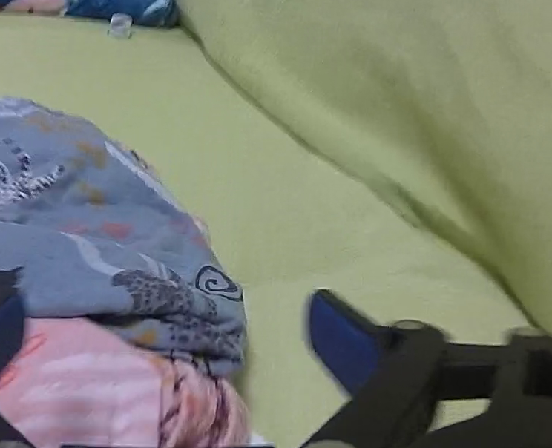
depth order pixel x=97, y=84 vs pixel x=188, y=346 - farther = pixel x=97, y=84
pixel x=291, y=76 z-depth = 0.626 m
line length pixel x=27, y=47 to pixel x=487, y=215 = 0.542 m
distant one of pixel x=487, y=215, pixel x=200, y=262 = pixel x=487, y=215
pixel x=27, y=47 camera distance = 0.599 m
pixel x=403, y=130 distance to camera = 0.526 m
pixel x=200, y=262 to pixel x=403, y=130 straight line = 0.286 m
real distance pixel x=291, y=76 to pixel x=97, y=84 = 0.222 m
